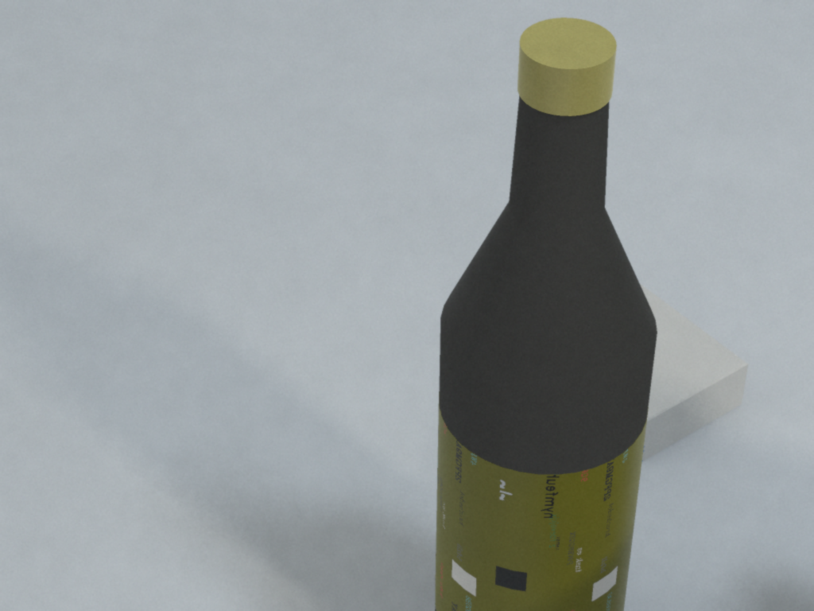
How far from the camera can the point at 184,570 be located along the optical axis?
78.9cm

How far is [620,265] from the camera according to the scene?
1.978 feet

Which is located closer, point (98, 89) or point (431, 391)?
point (431, 391)

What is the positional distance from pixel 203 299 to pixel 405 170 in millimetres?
155

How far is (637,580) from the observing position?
786mm

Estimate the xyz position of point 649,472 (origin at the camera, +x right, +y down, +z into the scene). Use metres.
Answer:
(0.112, 0.078, 0.836)

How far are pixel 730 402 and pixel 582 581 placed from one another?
0.224m

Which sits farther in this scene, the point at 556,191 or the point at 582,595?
the point at 582,595

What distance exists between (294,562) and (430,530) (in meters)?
0.063

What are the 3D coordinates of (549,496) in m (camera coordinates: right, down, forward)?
(0.050, 0.067, 0.632)

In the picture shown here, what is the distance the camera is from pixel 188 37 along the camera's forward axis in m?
1.126

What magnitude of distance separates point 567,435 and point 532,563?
2.56 inches

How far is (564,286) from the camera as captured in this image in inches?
23.26

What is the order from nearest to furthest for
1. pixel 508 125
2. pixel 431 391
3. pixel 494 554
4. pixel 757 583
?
pixel 494 554 < pixel 757 583 < pixel 431 391 < pixel 508 125

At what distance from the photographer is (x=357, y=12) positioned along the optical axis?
3.772 ft

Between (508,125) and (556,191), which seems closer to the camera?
(556,191)

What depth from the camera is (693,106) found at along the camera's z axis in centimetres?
106.9

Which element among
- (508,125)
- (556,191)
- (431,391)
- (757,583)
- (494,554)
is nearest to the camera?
(556,191)

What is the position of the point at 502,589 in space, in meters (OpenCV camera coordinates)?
(0.036, 0.105, 0.668)

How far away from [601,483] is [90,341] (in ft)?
1.169

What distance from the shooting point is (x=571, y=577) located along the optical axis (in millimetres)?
662

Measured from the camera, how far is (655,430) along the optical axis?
832mm

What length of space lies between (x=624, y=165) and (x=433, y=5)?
0.672 ft
